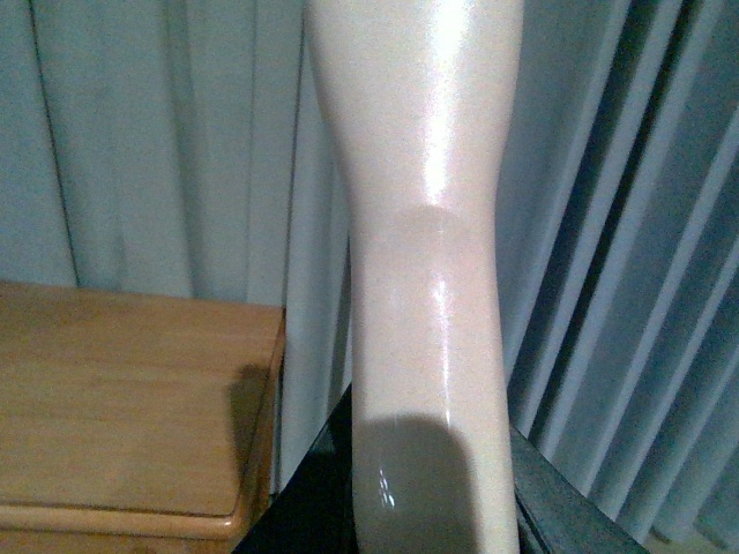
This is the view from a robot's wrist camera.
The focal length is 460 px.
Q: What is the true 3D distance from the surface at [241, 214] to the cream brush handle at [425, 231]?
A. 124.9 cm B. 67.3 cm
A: B.
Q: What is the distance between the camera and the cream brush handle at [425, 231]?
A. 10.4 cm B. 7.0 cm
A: B.
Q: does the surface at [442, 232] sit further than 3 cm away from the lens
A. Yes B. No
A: A.
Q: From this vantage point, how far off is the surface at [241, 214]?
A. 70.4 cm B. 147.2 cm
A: A.
